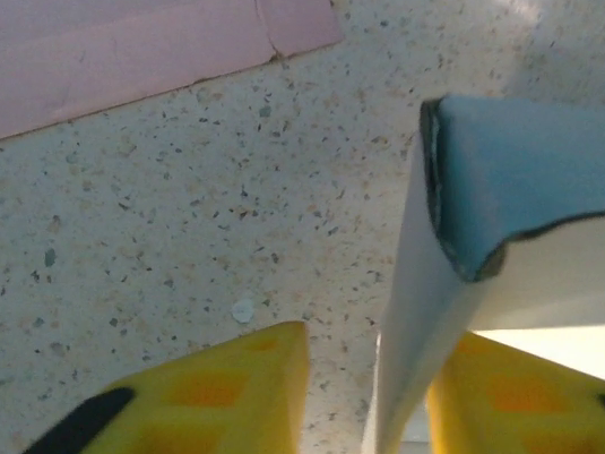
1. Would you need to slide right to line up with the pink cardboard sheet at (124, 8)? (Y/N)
N.
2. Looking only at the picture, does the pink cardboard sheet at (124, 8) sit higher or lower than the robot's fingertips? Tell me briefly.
In the picture, the pink cardboard sheet at (124, 8) appears higher than the robot's fingertips.
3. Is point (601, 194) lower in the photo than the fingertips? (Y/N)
N.
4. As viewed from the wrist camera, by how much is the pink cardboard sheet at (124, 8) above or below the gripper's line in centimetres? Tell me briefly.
5.9 centimetres up in the wrist view.
